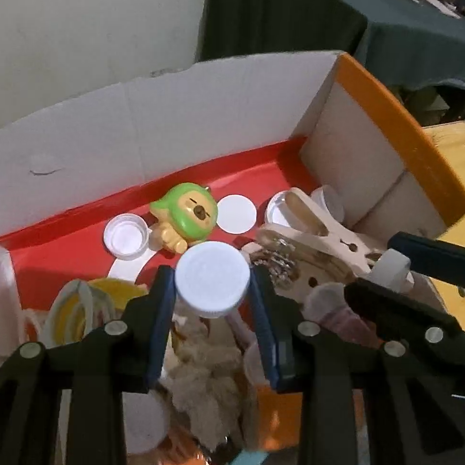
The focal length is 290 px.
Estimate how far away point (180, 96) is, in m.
0.15
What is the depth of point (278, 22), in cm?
60.2
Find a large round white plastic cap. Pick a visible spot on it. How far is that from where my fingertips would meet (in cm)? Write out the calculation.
Where the fingertips would meet: pixel (210, 275), depth: about 13.1 cm
Large round white plastic cap: pixel (211, 276), depth: about 11.2 cm
Ahead = object depth - fingertip depth = 11.2 - 13.1 = -1.9 cm
Right of the fingertips: about 0.0 cm
Down from the fingertips: about -0.5 cm
Straight-line distance = sqrt(ahead^2 + right^2 + down^2) = sqrt((-1.9)^2 + 0.0^2 + (-0.5)^2) = 2.0 cm
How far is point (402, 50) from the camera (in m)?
0.44
